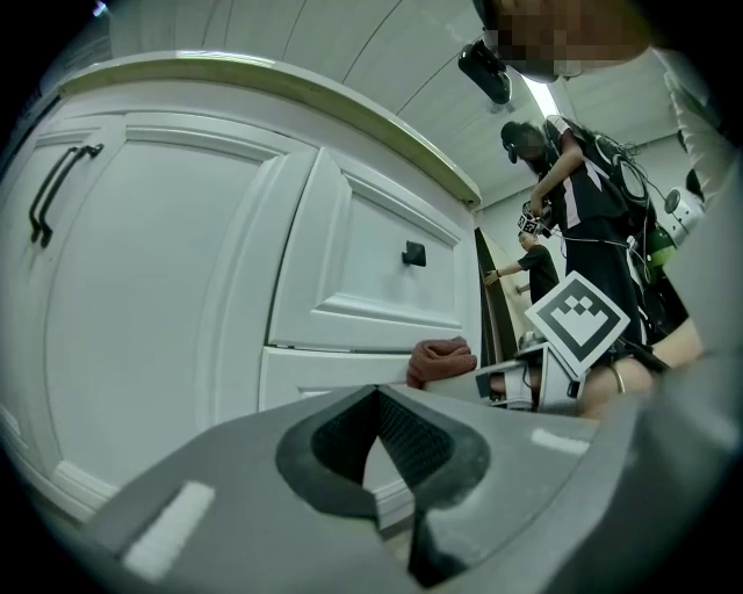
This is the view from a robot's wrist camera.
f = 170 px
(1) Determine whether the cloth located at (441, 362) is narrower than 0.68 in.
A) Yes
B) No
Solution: B)
